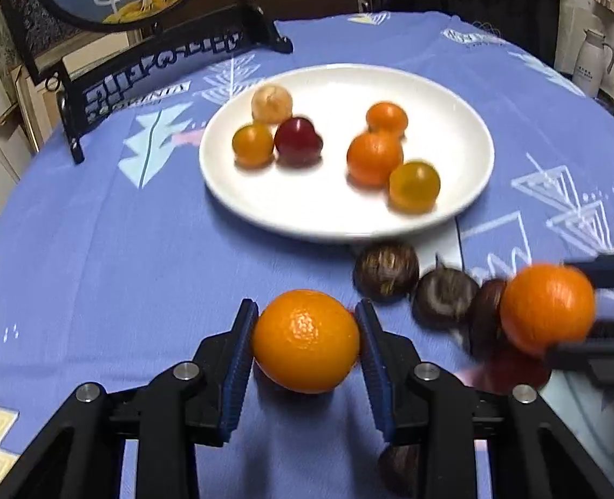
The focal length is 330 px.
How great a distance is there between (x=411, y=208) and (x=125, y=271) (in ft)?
0.725

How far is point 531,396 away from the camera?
6.3 cm

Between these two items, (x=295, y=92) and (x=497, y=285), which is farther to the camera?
(x=295, y=92)

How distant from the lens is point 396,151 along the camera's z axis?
0.756 ft

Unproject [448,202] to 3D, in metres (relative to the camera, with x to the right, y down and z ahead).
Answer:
(0.104, -0.034, 0.227)

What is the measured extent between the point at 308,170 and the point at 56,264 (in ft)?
0.823

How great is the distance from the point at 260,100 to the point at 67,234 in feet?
0.784

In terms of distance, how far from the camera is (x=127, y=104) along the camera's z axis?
428mm

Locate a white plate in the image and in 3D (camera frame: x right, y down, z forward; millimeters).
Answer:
[461,126], at (147, -115, 275)

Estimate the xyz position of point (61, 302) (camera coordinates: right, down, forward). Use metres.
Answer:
(-0.204, 0.048, 0.219)

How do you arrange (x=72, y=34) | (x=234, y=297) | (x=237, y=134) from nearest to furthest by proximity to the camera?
(x=234, y=297) → (x=237, y=134) → (x=72, y=34)

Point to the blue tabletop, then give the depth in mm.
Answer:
[104,261], 244 mm

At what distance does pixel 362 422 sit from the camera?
15.8 cm

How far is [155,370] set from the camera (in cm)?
18.4

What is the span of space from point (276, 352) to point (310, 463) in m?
0.094

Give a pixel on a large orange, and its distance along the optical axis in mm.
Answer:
(546, 308), 103 mm

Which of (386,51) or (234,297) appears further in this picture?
(386,51)

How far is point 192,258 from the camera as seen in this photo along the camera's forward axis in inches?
9.33

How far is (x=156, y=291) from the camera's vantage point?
22.2cm

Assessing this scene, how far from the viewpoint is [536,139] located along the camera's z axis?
28.3cm
